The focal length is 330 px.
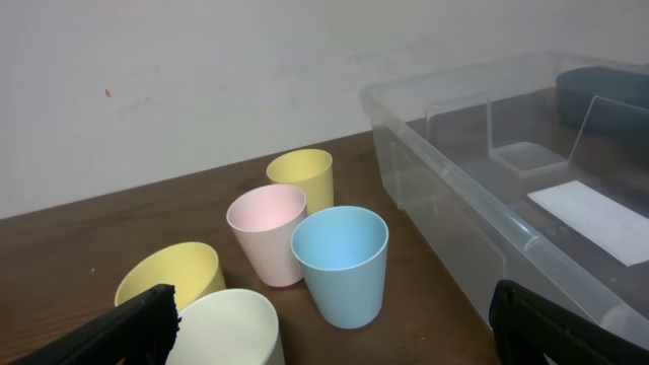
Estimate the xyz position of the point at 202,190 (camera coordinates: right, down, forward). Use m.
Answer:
(-0.200, 0.011, 0.528)

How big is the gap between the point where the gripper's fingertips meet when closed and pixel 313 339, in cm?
20.2

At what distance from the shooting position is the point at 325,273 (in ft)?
0.76

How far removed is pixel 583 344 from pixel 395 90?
374 millimetres

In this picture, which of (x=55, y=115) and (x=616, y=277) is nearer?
(x=616, y=277)

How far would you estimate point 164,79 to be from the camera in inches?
19.99

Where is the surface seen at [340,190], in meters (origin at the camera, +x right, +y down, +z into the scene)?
(0.019, 0.010, 0.466)

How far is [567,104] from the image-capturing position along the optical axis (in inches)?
15.60

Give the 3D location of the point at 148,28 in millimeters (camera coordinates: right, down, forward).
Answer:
(-259, -224, 473)

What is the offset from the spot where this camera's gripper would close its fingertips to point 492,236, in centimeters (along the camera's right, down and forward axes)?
(10.2, -0.1, 10.5)

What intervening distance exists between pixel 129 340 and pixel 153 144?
0.54 meters

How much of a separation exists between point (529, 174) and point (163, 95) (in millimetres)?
540

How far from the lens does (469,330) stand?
0.26 m

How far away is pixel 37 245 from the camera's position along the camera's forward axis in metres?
0.46

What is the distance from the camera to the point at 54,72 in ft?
1.55

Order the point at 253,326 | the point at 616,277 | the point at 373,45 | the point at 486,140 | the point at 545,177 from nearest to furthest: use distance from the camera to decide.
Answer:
the point at 253,326 < the point at 616,277 < the point at 545,177 < the point at 486,140 < the point at 373,45

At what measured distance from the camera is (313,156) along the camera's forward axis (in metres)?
0.39

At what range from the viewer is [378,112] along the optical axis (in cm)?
34.6

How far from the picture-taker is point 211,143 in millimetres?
569

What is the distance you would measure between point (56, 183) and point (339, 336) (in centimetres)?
54.6

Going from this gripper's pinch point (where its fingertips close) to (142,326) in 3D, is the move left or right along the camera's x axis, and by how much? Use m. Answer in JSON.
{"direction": "left", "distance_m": 0.044}

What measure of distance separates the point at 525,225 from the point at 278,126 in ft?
1.55

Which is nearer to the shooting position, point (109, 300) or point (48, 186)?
point (109, 300)

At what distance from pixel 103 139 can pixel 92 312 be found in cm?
30.5

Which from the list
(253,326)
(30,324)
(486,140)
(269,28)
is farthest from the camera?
(269,28)

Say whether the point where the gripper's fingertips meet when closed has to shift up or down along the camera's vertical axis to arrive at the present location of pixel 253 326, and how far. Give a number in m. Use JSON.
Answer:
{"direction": "down", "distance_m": 0.068}
